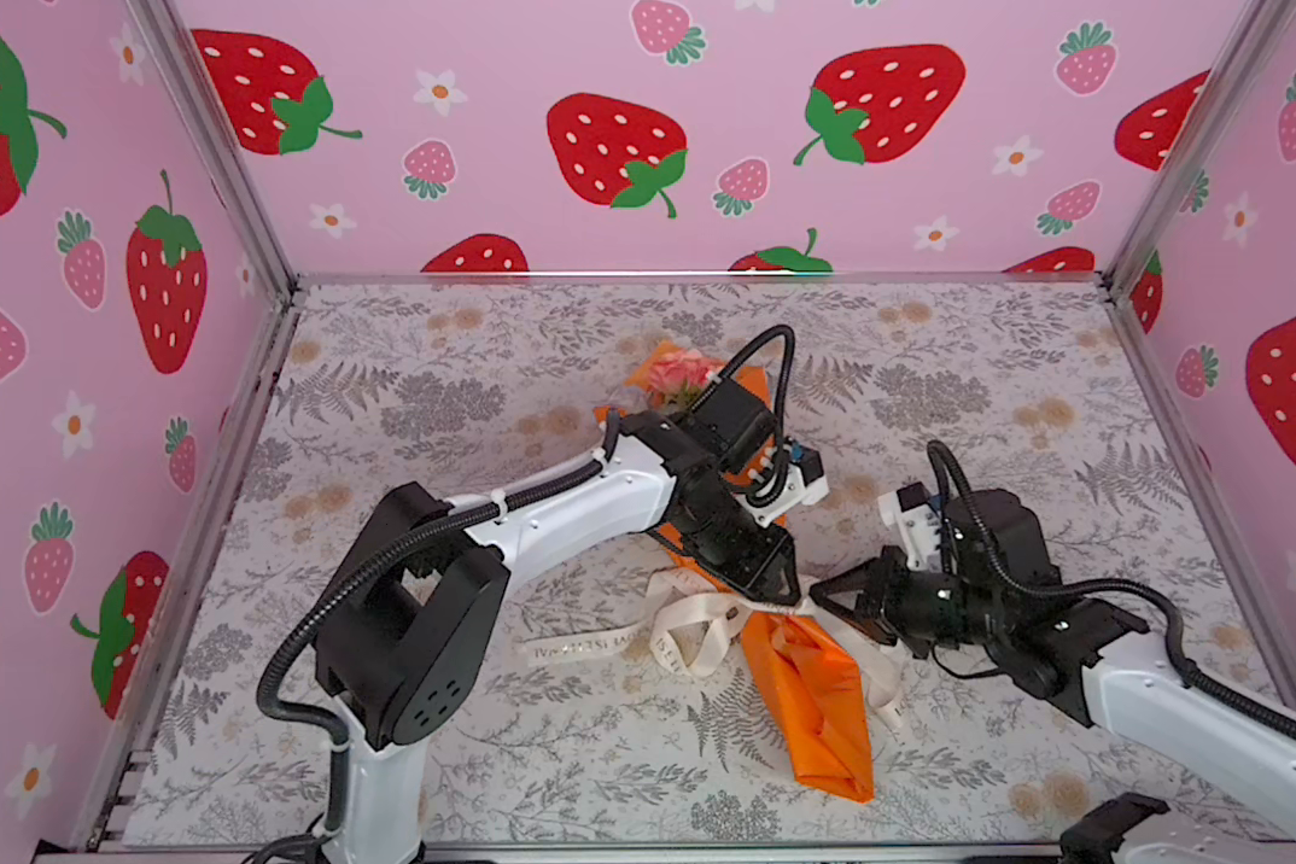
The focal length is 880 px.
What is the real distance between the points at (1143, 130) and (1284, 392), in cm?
36.7
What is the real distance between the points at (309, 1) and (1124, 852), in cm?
107.9
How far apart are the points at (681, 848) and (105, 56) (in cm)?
96.3
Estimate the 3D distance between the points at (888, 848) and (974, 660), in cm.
20.6
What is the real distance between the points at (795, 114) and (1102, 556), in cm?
62.3
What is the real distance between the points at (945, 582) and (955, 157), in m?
0.614
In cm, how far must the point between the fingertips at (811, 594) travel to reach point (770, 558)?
9.7
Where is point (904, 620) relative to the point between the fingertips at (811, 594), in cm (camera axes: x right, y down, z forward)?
6.3, -0.1, -8.8
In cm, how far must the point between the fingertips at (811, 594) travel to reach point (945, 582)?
13.9
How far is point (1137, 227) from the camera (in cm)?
120.9
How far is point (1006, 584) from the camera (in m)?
0.657
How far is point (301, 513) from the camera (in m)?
1.007
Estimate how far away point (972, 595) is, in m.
0.711
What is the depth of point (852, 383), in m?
1.134
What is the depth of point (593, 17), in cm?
97.6
